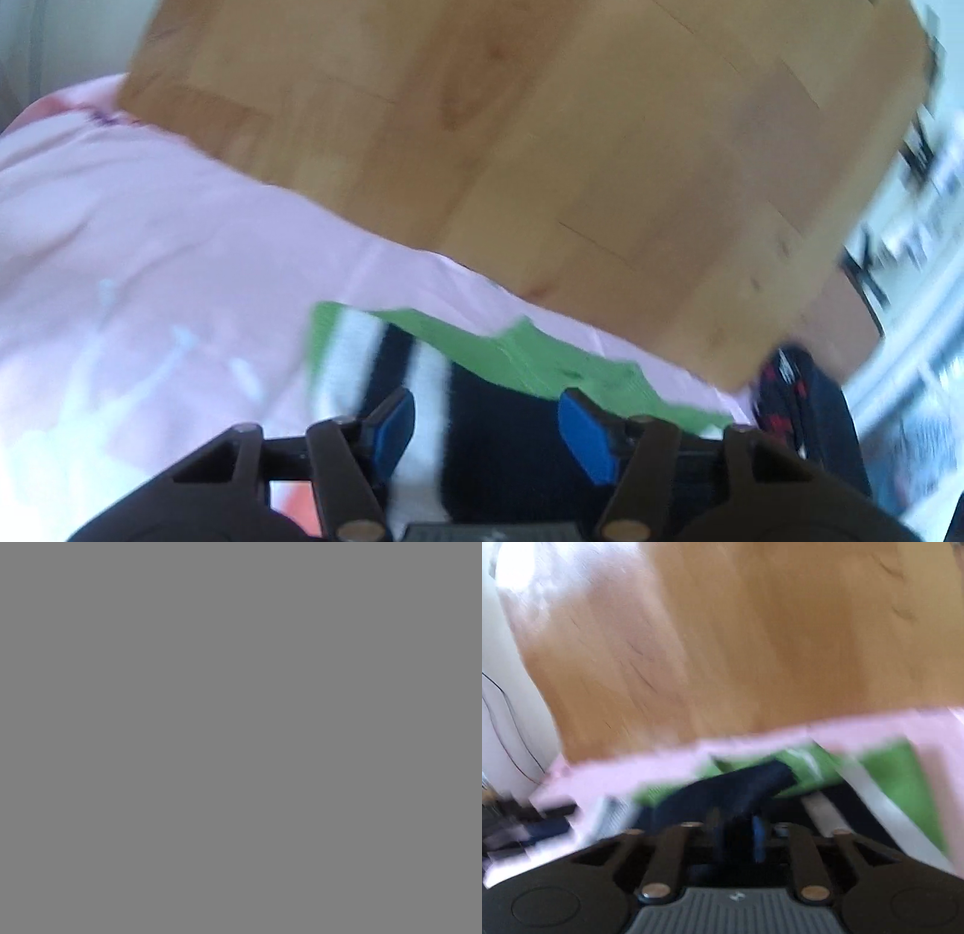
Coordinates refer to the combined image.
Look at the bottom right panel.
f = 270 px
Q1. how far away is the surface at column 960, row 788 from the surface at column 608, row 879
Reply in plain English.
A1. The distance is about 29.5 centimeters.

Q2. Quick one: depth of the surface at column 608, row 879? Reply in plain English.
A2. Depth: 5.7 centimeters.

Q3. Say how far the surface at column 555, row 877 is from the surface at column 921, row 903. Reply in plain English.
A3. Somewhere around 9.2 centimeters.

